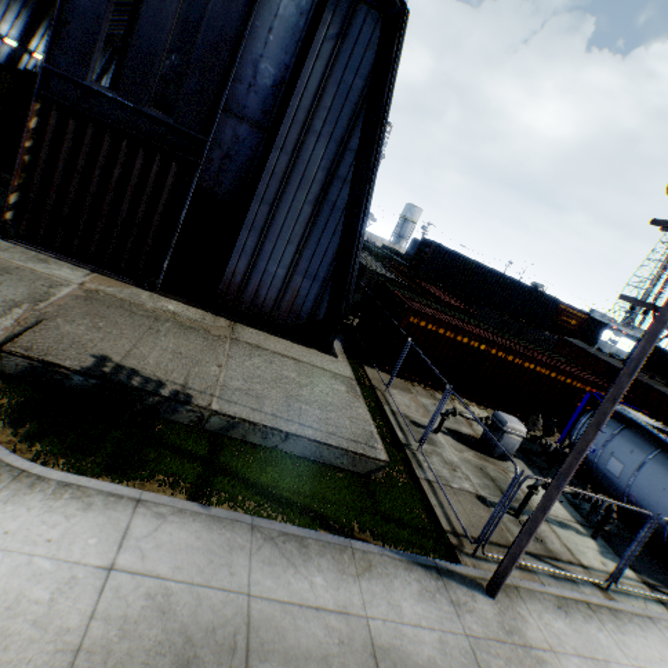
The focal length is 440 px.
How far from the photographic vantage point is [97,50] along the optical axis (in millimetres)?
12089

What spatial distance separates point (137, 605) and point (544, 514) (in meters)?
6.59

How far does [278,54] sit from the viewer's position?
1279 centimetres

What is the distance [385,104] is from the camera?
44.0ft

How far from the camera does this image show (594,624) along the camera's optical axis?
8.96 metres

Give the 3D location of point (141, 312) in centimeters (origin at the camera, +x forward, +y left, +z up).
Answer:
(1258, 537, 63)

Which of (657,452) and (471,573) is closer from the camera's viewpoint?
(471,573)

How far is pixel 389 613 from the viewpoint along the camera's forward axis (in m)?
7.14

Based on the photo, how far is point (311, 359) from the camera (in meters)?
14.8

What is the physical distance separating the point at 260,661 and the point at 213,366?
22.6 ft

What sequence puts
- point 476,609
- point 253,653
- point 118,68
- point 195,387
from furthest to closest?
1. point 118,68
2. point 195,387
3. point 476,609
4. point 253,653

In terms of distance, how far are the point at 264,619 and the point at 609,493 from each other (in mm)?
15233

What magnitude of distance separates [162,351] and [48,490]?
15.3ft

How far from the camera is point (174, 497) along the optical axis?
7.79 m

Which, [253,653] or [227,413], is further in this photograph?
[227,413]

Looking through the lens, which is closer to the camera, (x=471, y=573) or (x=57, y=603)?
(x=57, y=603)

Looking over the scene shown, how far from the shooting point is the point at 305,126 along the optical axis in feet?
44.5

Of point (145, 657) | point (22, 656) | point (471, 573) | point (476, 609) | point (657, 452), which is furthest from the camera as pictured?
point (657, 452)

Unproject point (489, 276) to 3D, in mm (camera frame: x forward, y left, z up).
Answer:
(33823, -12164, 4509)

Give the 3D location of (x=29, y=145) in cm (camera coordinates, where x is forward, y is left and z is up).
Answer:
(1271, 865, 540)

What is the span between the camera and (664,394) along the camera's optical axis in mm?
24294

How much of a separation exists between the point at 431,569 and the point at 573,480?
1019 centimetres

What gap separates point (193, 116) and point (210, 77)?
1.19 m
